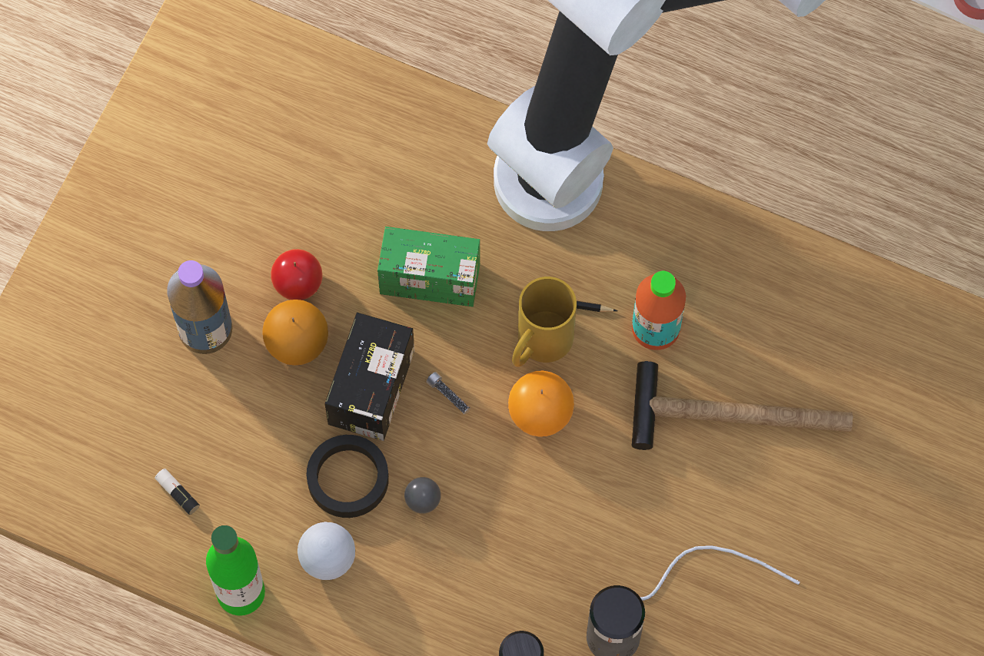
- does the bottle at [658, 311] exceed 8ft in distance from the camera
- Yes.
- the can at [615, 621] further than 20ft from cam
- No.
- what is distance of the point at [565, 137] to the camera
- 11ft.
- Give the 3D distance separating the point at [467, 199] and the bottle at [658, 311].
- 1ft.
